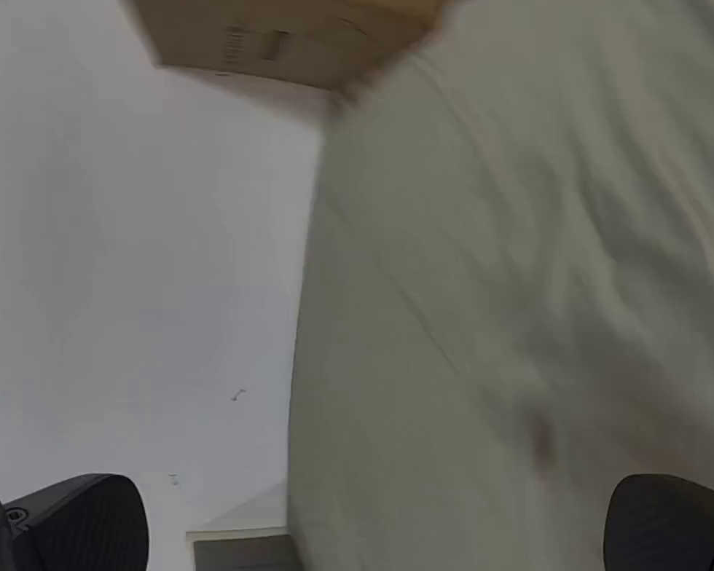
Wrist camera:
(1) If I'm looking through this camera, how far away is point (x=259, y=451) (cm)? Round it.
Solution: 129 cm, roughly.
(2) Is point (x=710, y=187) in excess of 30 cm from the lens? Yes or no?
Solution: no
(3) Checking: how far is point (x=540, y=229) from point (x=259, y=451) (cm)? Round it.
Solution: I get 126 cm.
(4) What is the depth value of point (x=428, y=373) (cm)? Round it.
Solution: Around 45 cm.
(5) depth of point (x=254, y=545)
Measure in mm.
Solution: Maybe 1265 mm.
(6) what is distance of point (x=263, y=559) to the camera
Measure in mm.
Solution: Point (x=263, y=559) sits about 1199 mm away.
